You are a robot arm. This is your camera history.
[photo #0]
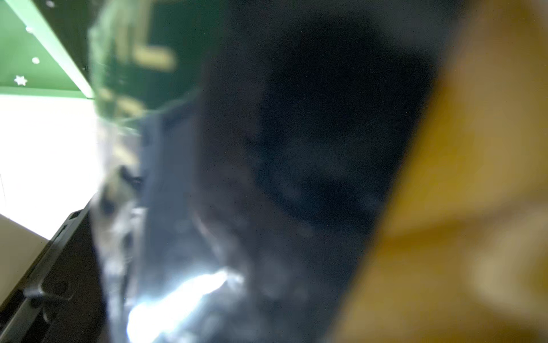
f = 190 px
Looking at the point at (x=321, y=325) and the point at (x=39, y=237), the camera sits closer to the point at (x=321, y=325).
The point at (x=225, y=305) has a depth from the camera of 7.9 cm.
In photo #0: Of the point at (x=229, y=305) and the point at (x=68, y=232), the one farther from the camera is the point at (x=68, y=232).
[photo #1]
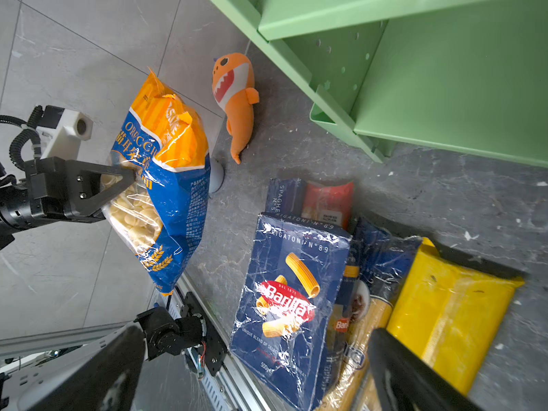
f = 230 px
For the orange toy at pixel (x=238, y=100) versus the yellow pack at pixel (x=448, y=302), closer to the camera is the yellow pack.
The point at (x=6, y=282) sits 50.4 cm from the camera.
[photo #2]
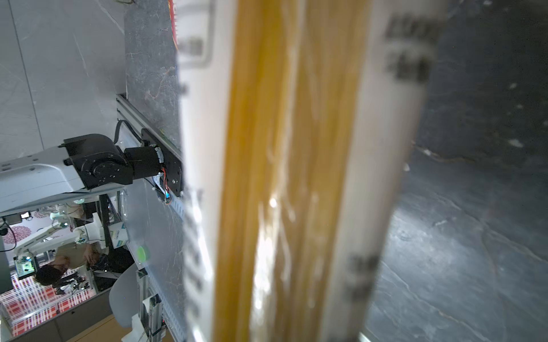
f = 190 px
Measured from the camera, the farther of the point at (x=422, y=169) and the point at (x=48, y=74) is the point at (x=48, y=74).
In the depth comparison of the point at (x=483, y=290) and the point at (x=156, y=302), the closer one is the point at (x=483, y=290).
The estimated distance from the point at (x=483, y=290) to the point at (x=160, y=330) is 87.0 cm.
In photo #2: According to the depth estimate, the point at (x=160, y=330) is 67.5 cm from the camera.
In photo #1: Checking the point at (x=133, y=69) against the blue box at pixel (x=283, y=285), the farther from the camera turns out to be the point at (x=133, y=69).
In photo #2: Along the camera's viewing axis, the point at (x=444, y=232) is 14.2 cm out.
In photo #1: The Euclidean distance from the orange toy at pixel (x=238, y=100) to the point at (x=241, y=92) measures 1.7 cm.
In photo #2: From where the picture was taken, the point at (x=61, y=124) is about 53.2 cm away.
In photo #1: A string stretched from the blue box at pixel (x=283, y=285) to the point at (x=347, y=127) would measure 20.3 cm.
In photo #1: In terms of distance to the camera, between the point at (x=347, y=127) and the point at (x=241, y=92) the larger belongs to the point at (x=241, y=92).
